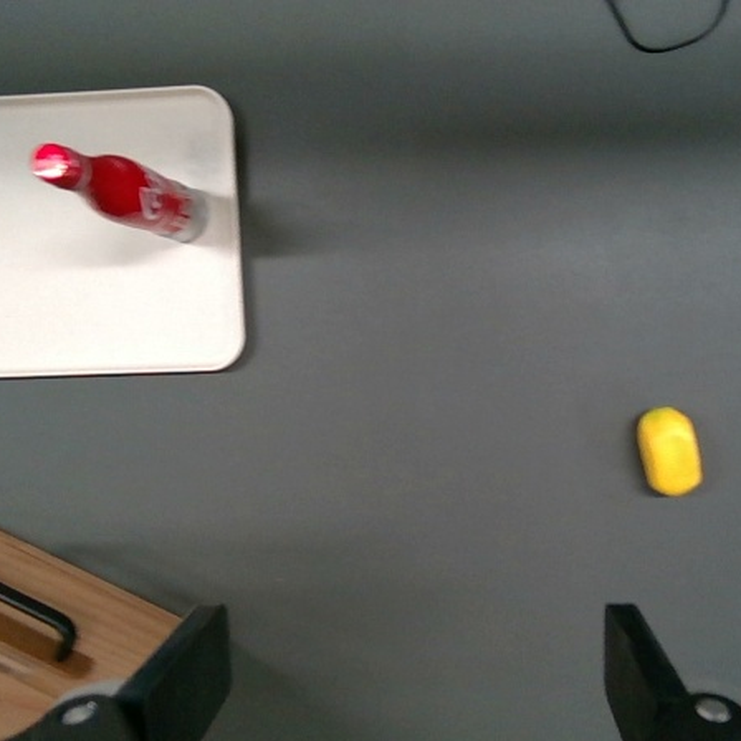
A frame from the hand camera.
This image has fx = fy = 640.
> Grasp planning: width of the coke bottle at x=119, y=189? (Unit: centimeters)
Approximately 4.9 centimeters.
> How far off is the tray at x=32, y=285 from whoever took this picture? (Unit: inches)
Approximately 24.6 inches.
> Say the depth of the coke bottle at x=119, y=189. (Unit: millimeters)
Approximately 481 millimeters.
